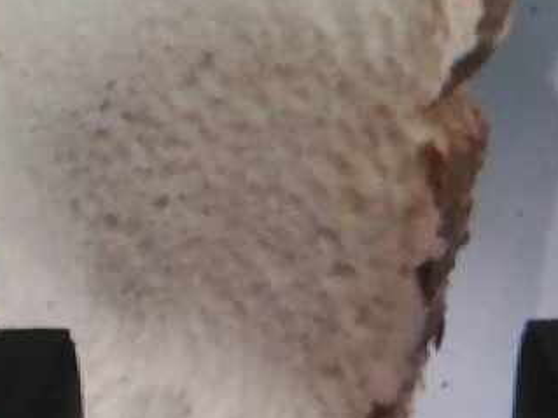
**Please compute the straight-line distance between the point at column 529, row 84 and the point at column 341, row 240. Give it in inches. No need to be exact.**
The distance is about 2in.

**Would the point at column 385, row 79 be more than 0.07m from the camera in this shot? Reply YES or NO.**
YES.

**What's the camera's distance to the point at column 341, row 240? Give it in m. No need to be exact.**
Around 0.13m.

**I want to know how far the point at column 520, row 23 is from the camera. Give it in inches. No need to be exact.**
I'd say 6in.

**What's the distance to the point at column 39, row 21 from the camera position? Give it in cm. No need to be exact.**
The point at column 39, row 21 sits about 15cm away.

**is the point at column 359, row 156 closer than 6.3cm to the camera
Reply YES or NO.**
NO.

